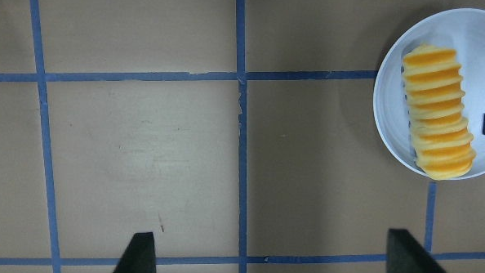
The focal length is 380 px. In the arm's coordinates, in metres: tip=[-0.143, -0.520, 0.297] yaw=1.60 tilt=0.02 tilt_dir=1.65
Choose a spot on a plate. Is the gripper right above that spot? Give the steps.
Plate: at (390, 110)
Going straight down, the gripper lands at: (246, 122)
Error right in the picture: about 0.175 m
Error up in the picture: about 0.010 m
Picture right, in the arm's axes = (cos(yaw), sin(yaw)) = (cos(1.60), sin(1.60)) = (-0.029, 1.000)
Picture up, in the arm's axes = (-sin(yaw), cos(yaw)) = (-1.000, -0.029)
Move = error right * picture right + error up * picture up = 0.175 * (-0.029, 1.000) + 0.010 * (-1.000, -0.029) = (-0.015, 0.175) m
Target = tip + move = (-0.143, -0.520) + (-0.015, 0.175) = (-0.158, -0.345) m
Length of the move = sqrt((-0.015)^2 + 0.175^2) = 0.176 m
Lined up (within 0.02 m)? 0.176 >= 0.02, so no
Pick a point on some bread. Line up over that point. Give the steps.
Bread: at (438, 114)
Going straight down, the gripper lands at: (246, 122)
Error right in the picture: about 0.212 m
Error up in the picture: about 0.011 m
Picture right, in the arm's axes = (cos(yaw), sin(yaw)) = (cos(1.60), sin(1.60)) = (-0.029, 1.000)
Picture up, in the arm's axes = (-sin(yaw), cos(yaw)) = (-1.000, -0.029)
Move = error right * picture right + error up * picture up = 0.212 * (-0.029, 1.000) + 0.011 * (-1.000, -0.029) = (-0.017, 0.212) m
Target = tip + move = (-0.143, -0.520) + (-0.017, 0.212) = (-0.160, -0.308) m
Length of the move = sqrt((-0.017)^2 + 0.212^2) = 0.213 m
Lined up already (within 0.02 m)? 0.213 >= 0.02, so no
